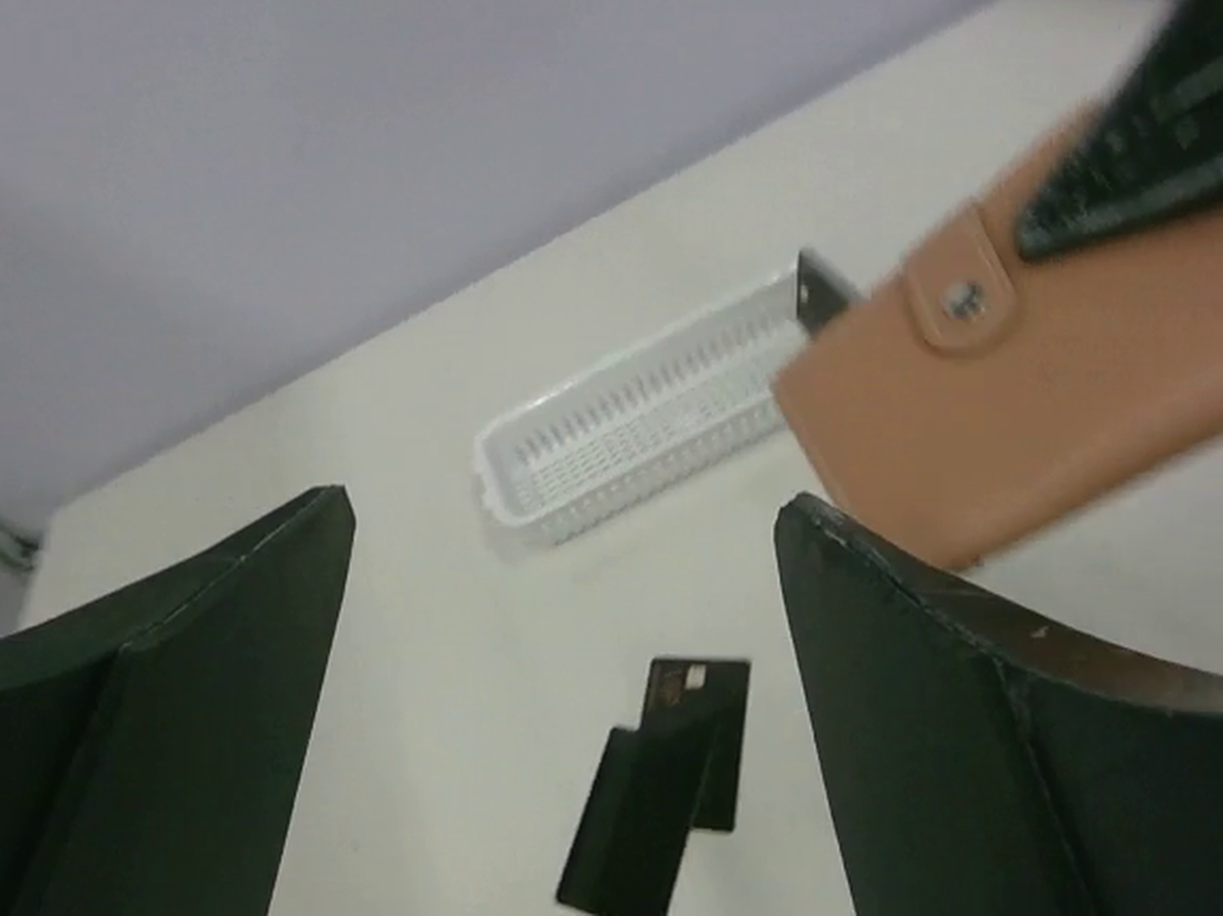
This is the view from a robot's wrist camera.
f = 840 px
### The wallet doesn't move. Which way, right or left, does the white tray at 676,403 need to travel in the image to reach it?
right

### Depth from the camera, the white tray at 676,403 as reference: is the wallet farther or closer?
closer

